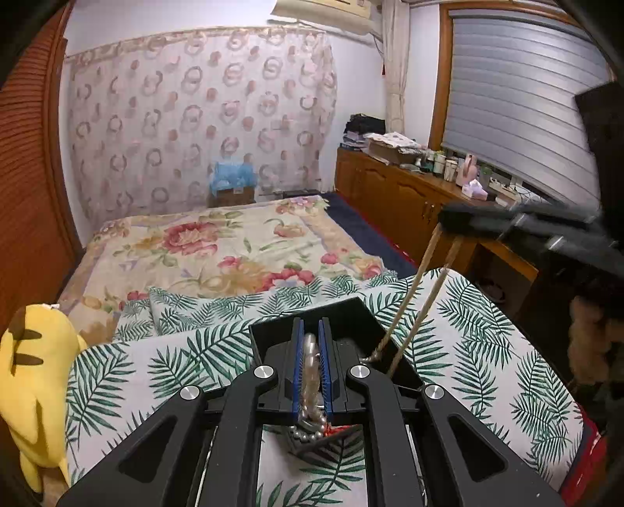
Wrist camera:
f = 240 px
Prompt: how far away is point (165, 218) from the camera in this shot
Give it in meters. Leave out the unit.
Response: 1.09

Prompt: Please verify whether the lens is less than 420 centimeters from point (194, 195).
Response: yes

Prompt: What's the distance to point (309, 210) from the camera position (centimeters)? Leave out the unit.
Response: 130

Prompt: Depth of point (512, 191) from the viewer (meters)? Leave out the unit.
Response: 1.10

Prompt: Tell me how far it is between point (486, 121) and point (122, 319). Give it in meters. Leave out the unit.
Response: 2.24

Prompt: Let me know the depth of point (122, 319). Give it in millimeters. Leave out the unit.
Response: 541

